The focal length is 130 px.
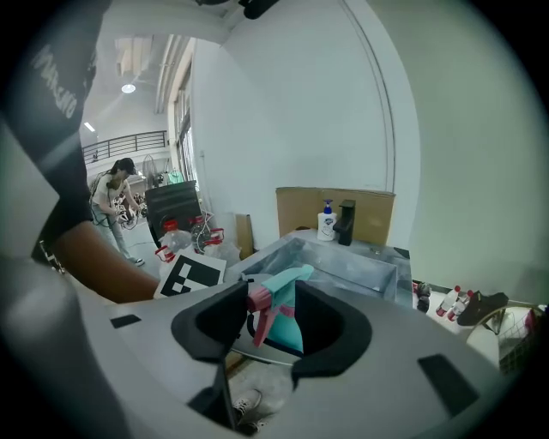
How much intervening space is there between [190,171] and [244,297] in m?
4.366

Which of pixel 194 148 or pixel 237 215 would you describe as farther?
pixel 194 148

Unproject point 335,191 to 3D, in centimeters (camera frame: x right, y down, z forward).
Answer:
(28.6, -12.5, 53.6)

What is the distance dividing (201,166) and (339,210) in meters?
2.010

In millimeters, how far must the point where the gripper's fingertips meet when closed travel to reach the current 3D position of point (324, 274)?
495

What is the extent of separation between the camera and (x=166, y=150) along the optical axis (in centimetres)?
409.6

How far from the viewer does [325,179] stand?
0.577m

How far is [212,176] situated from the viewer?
1555 millimetres

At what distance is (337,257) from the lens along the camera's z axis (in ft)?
1.521

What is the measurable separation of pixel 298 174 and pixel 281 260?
455 millimetres

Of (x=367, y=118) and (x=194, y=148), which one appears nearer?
(x=367, y=118)

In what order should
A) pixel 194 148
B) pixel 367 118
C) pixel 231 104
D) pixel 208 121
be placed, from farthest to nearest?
pixel 194 148, pixel 208 121, pixel 231 104, pixel 367 118

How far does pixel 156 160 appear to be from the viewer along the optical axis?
3.884 m

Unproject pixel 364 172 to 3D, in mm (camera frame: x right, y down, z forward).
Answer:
(379, -190, 443)

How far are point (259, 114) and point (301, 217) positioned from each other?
2.427ft

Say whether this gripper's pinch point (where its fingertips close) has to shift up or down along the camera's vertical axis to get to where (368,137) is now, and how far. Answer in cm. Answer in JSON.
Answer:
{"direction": "up", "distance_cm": 37.5}

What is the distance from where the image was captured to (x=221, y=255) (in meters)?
0.891

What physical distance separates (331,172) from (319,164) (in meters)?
0.074

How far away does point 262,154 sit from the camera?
829mm

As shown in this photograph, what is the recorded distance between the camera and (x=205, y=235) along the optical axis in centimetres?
105.8

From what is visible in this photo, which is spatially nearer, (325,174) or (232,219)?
(325,174)

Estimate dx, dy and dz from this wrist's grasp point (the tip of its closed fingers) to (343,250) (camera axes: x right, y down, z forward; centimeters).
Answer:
(27.8, 6.6, 33.8)

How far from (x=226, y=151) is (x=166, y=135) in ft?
18.658

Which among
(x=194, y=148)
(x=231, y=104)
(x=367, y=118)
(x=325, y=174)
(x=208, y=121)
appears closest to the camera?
(x=367, y=118)

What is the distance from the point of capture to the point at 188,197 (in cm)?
115.7

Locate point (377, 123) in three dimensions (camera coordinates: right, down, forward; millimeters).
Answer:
(404, -368, 340)

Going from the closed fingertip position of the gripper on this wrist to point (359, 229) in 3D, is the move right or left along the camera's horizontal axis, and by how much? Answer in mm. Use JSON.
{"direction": "right", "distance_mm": 387}
